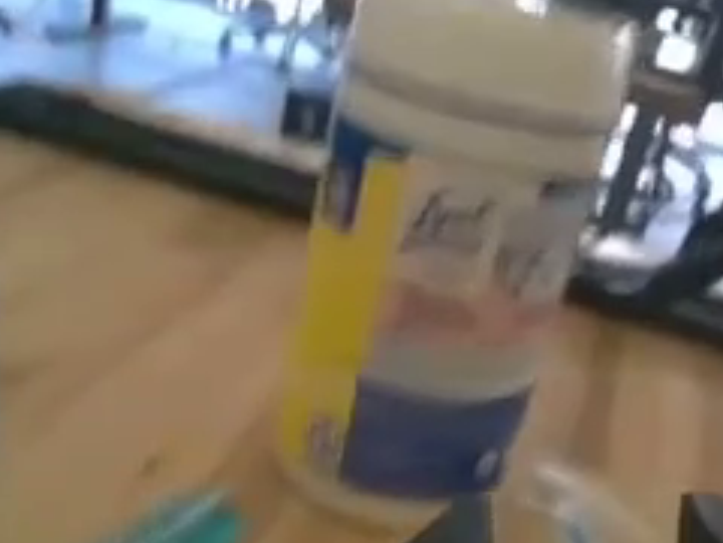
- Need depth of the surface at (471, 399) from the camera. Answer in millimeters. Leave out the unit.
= 381
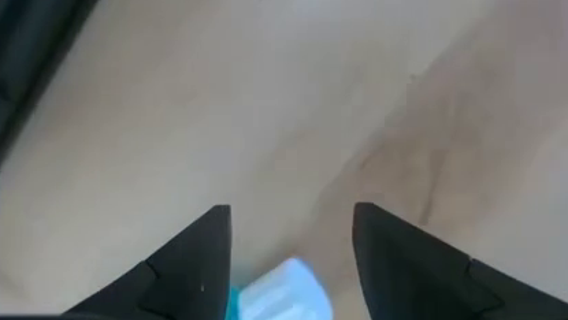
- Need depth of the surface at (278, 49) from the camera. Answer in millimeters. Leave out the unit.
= 130
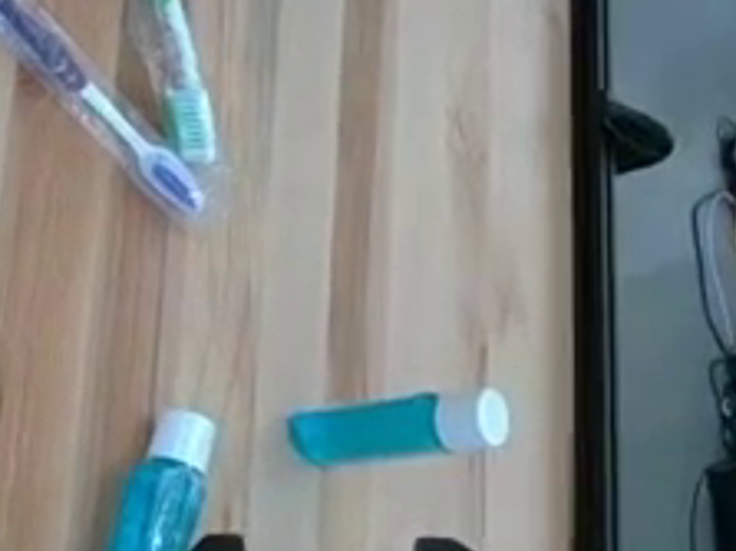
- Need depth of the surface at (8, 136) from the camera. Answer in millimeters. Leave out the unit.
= 371
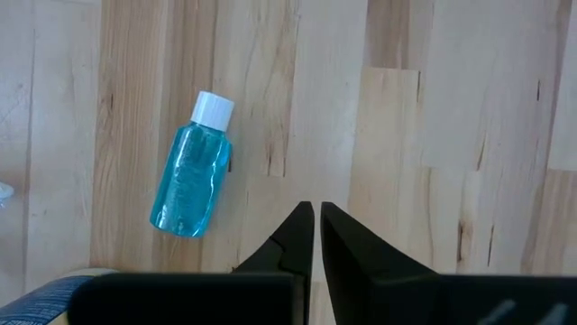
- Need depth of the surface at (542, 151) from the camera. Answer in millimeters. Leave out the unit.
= 195
